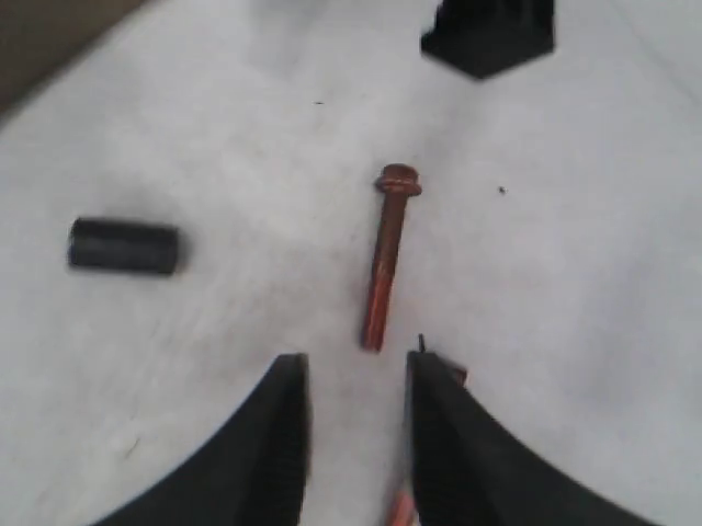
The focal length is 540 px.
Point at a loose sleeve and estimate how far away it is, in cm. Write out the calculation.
Position in the image: (124, 247)
Edges: (122, 271), (127, 222)
Size in the image = √((127 - 122)² + (271 - 222)²) = 49 px
Real size ≈ 1.8 cm
Depth = focal length × real size / size in the image = 540 × 1.8 / 49 = 19.8 cm
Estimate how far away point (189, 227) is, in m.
0.217
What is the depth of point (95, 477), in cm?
18.9
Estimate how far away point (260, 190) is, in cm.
22.8
